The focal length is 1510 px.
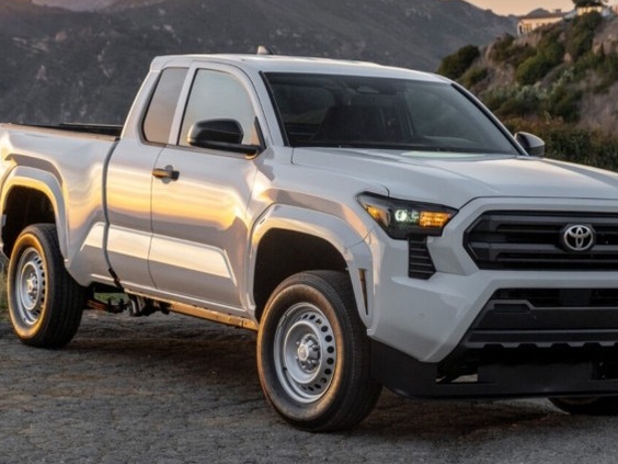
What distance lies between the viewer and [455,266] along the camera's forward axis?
6.91 meters

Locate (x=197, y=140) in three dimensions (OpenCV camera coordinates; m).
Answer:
(-0.60, -0.49, 8.14)

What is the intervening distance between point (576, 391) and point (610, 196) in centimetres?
96

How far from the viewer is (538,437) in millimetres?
7487

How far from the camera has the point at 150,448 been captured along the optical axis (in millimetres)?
7176

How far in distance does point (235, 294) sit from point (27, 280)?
288 cm

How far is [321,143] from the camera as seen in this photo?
8.26m

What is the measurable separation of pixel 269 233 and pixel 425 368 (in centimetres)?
123

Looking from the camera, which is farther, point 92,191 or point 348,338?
point 92,191

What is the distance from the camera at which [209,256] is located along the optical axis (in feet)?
27.4

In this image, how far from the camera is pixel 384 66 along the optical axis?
30.5 feet

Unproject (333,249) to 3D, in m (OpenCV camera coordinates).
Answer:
(0.12, 0.09, 7.58)

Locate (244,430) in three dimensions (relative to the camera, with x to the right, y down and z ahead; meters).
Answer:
(-0.32, 1.00, 7.62)

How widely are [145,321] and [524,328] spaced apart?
5.71 metres

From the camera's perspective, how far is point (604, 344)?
7210mm

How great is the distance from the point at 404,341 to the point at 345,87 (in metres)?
2.19

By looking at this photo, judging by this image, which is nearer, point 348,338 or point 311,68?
point 348,338

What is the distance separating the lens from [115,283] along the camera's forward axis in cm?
951

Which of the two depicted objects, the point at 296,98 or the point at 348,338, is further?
the point at 296,98

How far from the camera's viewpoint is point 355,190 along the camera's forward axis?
7.23 metres

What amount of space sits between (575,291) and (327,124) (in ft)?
6.36
